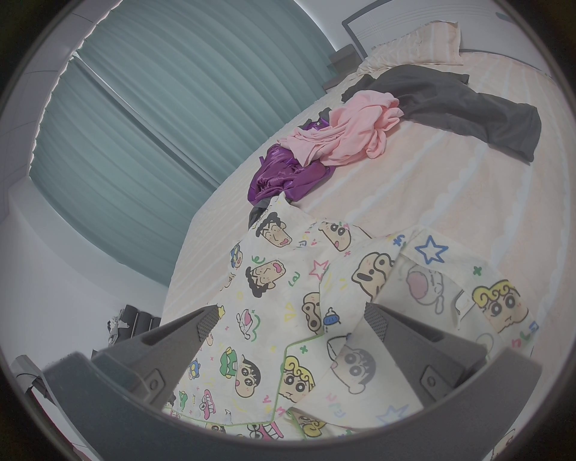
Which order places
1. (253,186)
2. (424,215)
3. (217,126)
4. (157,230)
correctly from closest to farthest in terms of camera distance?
(424,215)
(253,186)
(217,126)
(157,230)

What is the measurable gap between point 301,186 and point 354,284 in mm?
194

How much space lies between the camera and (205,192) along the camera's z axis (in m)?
1.35

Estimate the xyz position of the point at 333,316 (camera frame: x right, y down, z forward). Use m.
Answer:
(0.043, 0.080, 0.132)

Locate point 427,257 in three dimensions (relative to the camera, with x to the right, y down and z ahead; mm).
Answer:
(117, 22, 102)

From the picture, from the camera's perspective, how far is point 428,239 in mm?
100

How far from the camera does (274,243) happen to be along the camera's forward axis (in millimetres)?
216

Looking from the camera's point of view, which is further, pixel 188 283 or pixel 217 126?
pixel 217 126

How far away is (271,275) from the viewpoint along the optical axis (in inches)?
7.90

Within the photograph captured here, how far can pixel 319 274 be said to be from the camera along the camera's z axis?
0.17 m

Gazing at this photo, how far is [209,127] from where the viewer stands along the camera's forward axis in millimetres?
1057

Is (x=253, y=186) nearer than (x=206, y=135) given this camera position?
Yes

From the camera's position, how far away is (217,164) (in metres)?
1.24

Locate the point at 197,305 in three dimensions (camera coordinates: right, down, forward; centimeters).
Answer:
(-22.2, 18.3, 32.9)

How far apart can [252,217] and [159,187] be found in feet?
4.80

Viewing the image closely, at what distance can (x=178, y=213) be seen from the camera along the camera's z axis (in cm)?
137.6

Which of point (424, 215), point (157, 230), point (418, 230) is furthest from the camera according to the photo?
point (157, 230)

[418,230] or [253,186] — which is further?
[253,186]

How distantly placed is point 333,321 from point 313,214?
16.2 cm

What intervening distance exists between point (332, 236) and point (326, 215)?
53 millimetres

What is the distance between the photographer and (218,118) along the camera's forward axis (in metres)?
1.04

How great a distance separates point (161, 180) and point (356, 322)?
1.69 metres

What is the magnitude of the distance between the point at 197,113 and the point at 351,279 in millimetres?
1510
